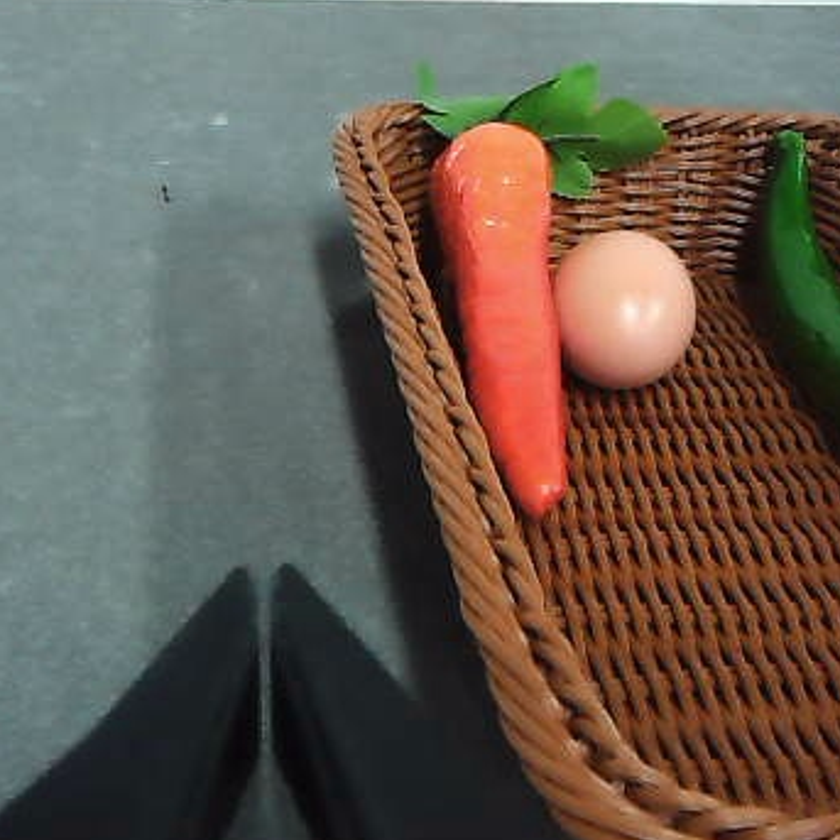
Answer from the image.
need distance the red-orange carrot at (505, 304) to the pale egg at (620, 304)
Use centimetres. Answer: 3.5 centimetres
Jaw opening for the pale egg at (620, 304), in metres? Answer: 0.040 metres
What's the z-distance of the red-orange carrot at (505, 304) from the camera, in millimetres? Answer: 322 millimetres
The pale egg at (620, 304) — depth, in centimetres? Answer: 32.7 centimetres
